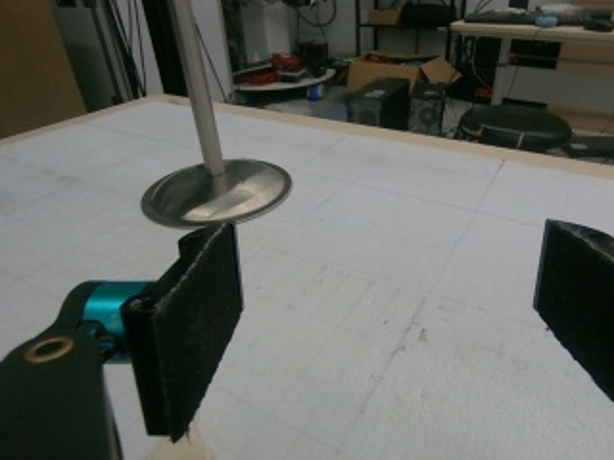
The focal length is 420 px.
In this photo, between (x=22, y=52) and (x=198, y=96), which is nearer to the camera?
(x=198, y=96)

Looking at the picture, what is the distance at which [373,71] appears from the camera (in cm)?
268.3

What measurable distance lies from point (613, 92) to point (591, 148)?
0.27 m

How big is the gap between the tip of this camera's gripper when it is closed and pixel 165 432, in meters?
0.07

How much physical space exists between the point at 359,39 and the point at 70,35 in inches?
78.63

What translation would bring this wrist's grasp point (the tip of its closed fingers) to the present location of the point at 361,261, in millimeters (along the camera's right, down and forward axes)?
(23, 18, 204)

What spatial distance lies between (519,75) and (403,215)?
1.92m

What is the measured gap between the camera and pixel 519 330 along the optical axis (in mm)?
245

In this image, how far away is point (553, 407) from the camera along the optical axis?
201mm

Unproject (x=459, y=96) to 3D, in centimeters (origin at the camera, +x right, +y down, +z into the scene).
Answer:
(101.6, -88.5, 267.7)

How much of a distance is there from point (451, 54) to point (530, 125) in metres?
2.08

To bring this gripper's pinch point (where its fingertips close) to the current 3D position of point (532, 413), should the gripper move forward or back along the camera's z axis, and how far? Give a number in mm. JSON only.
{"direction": "forward", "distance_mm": 89}

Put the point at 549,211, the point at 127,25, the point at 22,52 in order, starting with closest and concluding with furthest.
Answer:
the point at 549,211 < the point at 127,25 < the point at 22,52

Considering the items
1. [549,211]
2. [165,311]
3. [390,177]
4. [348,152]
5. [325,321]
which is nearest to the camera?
[165,311]

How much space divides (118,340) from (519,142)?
119.8cm

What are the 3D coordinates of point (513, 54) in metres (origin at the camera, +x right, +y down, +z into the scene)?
(1.105, -0.940, 2.124)

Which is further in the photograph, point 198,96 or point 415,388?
point 198,96

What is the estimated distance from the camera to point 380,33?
10.813 ft

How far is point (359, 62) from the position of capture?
2729 mm

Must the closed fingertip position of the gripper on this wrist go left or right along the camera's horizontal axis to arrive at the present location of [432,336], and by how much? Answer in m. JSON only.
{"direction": "right", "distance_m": 0.058}

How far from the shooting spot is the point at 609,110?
1667 millimetres

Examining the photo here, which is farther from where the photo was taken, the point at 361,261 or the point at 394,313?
the point at 361,261

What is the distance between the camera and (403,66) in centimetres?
257.9

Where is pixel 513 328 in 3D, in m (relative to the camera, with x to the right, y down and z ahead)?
(0.128, 0.061, 0.247)

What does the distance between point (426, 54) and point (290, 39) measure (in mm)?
1108

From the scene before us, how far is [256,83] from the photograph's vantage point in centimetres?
299.2

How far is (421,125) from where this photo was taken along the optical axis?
1846mm
